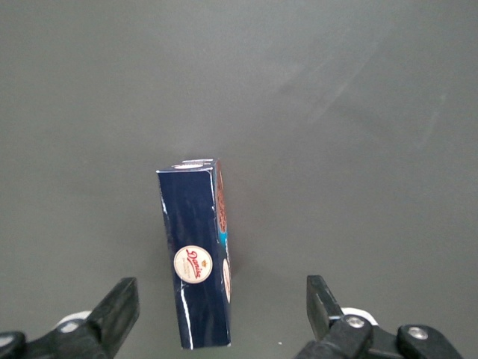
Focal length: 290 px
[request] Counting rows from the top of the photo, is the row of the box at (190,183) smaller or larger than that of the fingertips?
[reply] smaller
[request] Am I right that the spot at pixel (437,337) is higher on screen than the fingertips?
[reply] no
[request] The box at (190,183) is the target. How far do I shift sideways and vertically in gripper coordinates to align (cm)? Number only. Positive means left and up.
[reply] 2.8, 4.0
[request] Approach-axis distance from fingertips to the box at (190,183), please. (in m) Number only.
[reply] 0.076
